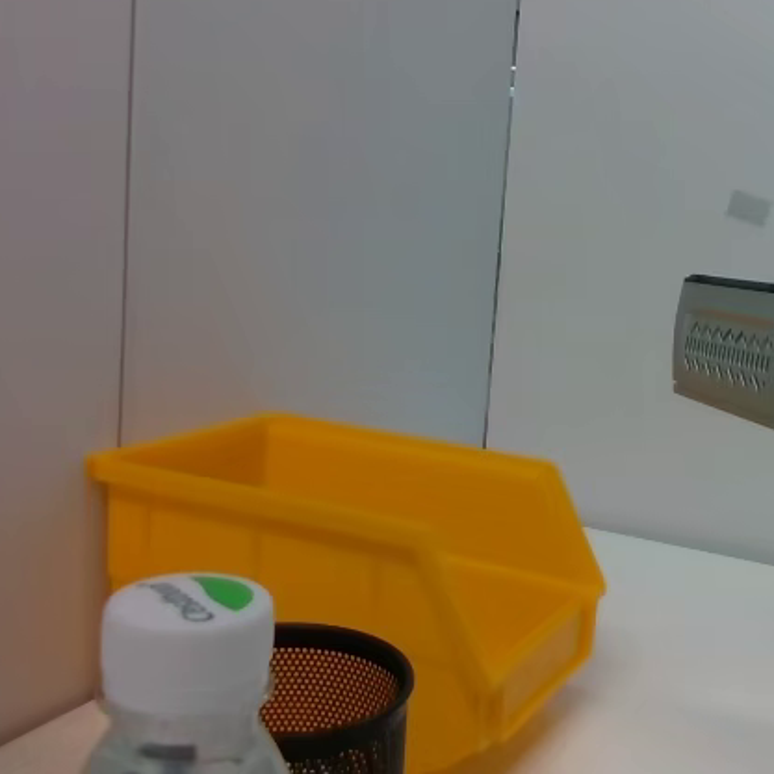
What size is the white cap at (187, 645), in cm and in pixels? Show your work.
Actual span ≈ 3.0 cm
Edge pixels: (103, 645), (271, 645)
Apparent span = 271 - 103 = 168 px
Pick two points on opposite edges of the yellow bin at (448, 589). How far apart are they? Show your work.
Actual span ≈ 23.7 cm
Edge pixels: (107, 550), (592, 635)
Apparent span = √((592 - 107)² + (635 - 550)²) = 492 px
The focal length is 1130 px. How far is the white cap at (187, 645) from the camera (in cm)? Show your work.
Distance = focal length × actual span / apparent span = 1130 × 3.0 / 168 = 20.2 cm
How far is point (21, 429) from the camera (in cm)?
49.4
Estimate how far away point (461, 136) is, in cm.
82.4
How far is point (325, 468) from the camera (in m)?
0.632
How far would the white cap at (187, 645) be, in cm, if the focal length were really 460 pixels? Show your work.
Distance = focal length × actual span / apparent span = 460 × 3.0 / 168 = 8.2 cm
